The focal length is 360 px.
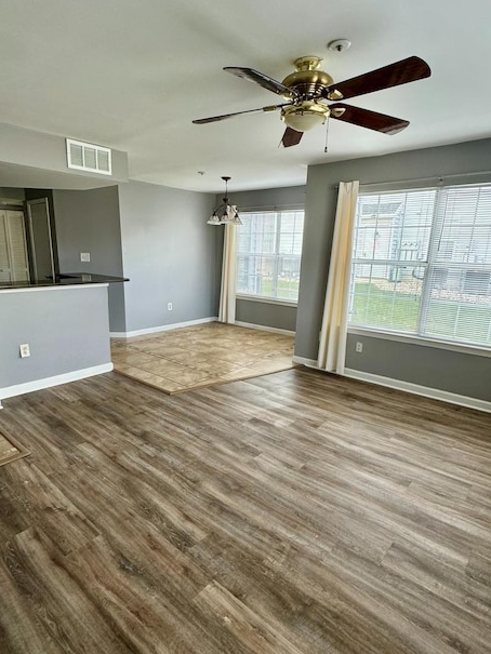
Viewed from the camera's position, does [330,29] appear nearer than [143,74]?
Yes

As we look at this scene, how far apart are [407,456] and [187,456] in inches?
64.9

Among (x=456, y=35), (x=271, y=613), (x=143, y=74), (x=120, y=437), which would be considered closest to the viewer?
(x=271, y=613)

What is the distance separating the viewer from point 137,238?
18.4ft

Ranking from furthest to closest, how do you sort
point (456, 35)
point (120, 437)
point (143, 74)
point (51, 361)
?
point (51, 361), point (120, 437), point (143, 74), point (456, 35)

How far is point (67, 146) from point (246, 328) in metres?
4.28

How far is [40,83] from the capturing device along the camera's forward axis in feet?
7.26

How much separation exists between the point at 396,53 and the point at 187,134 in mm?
1869

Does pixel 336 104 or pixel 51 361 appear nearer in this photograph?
pixel 336 104

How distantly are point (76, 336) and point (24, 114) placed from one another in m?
2.13

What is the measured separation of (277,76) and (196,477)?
2558 millimetres

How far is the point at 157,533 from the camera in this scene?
72.5 inches

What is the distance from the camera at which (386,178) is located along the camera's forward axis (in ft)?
12.9

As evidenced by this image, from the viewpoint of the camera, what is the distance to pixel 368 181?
4050 millimetres

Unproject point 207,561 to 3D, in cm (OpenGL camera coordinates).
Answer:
(-19, -114, -169)

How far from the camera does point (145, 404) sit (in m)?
3.38

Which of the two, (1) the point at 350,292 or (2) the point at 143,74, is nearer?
(2) the point at 143,74

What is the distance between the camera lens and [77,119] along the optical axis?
285 cm

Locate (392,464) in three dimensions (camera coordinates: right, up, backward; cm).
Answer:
(105, -100, -262)

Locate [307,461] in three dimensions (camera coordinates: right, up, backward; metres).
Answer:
(0.44, -0.98, -2.60)

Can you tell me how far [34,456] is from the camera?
2.47m

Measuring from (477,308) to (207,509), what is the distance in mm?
3143

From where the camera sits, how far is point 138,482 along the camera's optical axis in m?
2.24
